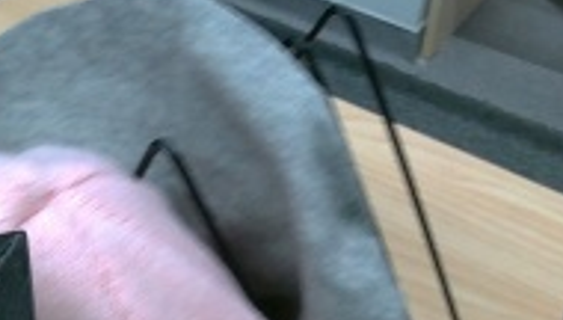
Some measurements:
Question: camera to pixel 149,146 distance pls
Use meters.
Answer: 0.211 meters

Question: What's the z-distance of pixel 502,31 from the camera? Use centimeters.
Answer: 162.6 centimeters

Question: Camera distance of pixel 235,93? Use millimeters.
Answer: 190 millimeters

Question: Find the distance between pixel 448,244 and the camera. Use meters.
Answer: 0.383 meters

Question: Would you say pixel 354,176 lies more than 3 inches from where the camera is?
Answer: yes

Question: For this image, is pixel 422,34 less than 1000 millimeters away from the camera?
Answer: no

